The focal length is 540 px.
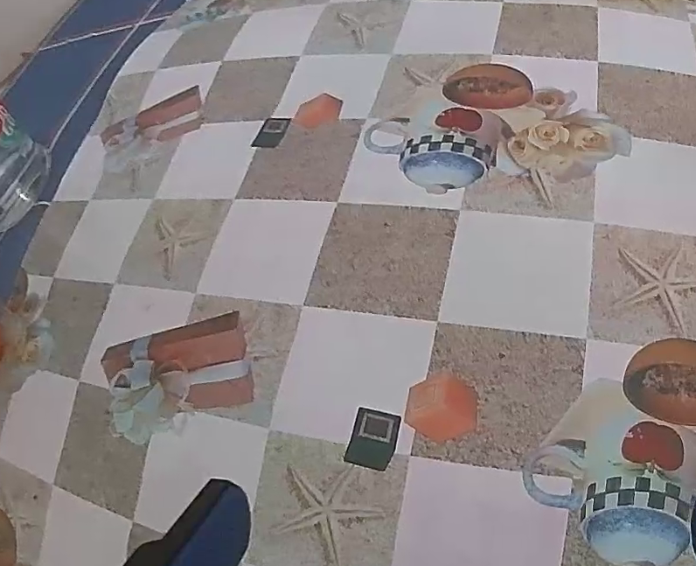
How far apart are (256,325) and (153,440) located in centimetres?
7.9

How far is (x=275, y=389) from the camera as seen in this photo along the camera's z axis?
24.4 cm

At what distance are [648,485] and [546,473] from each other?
4.2 cm

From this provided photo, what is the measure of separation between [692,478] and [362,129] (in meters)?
0.251

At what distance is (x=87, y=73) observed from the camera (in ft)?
1.526

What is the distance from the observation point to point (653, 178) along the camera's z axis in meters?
0.239

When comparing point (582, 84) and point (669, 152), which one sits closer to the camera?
point (669, 152)

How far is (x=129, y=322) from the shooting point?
0.953 ft

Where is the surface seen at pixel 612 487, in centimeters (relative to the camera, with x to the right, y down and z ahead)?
(10.0, 8.0, 17.9)

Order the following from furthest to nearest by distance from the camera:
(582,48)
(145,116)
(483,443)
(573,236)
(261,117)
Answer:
(145,116), (261,117), (582,48), (573,236), (483,443)

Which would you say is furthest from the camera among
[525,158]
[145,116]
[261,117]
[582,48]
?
[145,116]

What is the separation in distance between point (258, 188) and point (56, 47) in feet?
1.479

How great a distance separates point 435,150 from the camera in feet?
0.934

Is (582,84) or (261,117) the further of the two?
(261,117)

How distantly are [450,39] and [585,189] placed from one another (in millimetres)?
149

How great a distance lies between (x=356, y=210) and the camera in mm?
280

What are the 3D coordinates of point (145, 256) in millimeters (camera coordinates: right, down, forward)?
(-124, -17, 311)

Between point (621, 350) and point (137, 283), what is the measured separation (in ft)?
0.859

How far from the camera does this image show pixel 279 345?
254 mm

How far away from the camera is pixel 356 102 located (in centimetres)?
32.1

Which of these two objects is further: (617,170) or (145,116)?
(145,116)

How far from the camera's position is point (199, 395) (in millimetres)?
255

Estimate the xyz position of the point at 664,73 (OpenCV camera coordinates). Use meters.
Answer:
(0.184, -0.133, 0.268)
